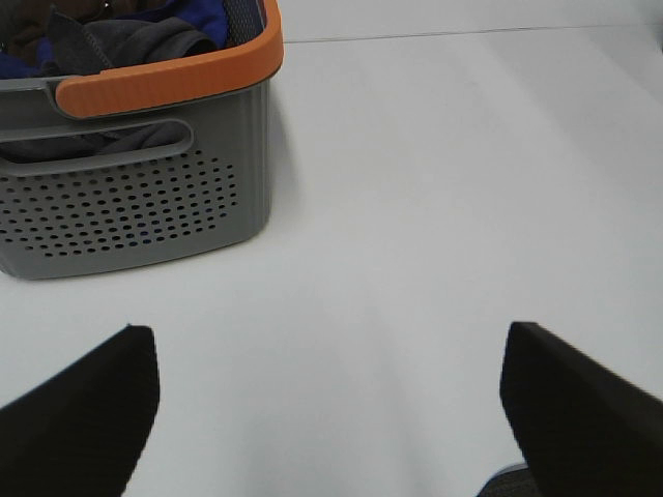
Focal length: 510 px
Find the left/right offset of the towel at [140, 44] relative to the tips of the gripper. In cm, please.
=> 16.4cm left
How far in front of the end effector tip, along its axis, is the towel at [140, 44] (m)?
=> 0.389m
